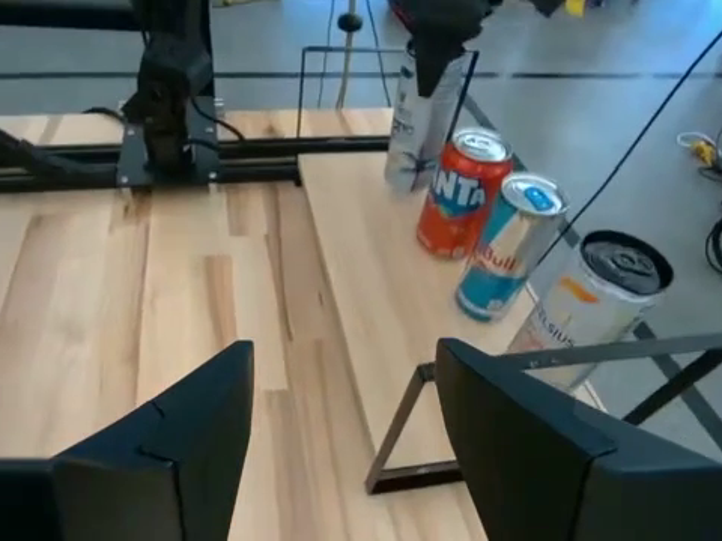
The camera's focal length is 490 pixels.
Along the image's horizontal, which way should someone push the orange can @ <477, 155> to move it toward the black-topped can @ <614, 283>, left or right?

right

From the camera's view, can you rule out the black-topped can @ <614, 283> being to the left of the orange can @ <477, 155>?

yes

Suppose the planner mirrors the frame horizontally. Which side, right or left, holds the white-and-blue can @ <530, 208>?

left

